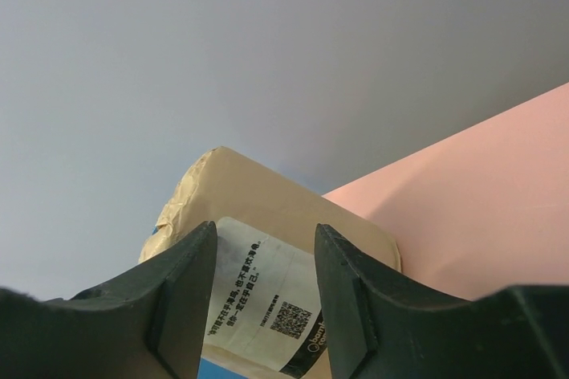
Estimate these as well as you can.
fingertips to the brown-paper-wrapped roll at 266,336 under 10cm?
Yep
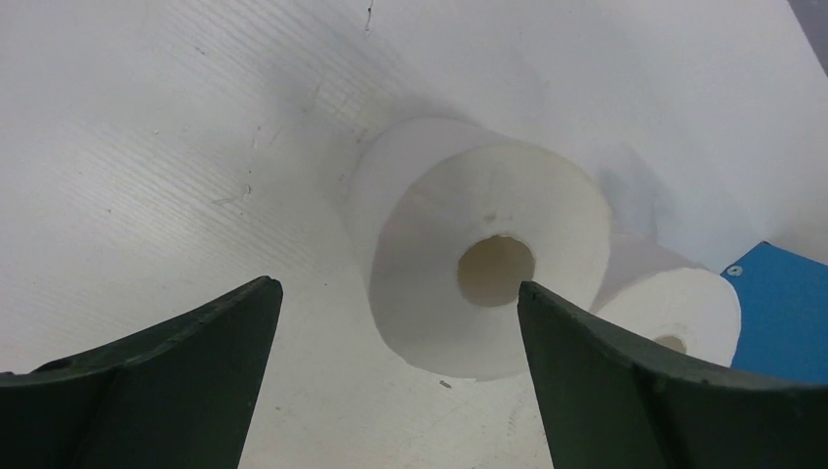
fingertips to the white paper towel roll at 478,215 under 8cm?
Yep
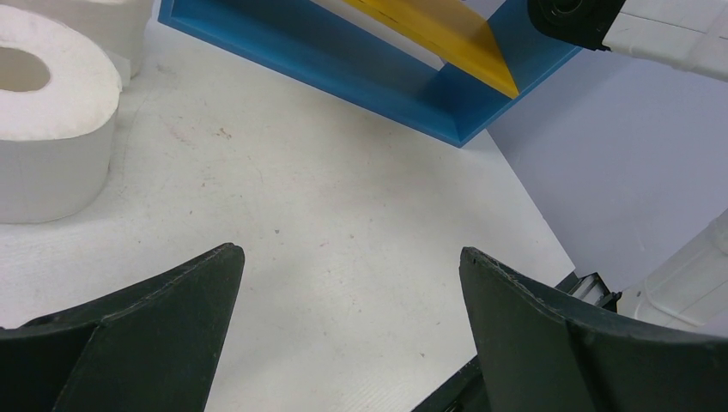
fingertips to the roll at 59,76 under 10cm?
Nope
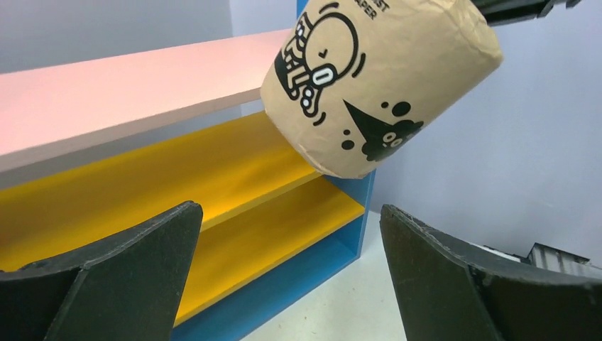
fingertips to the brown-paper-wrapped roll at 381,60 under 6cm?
Nope
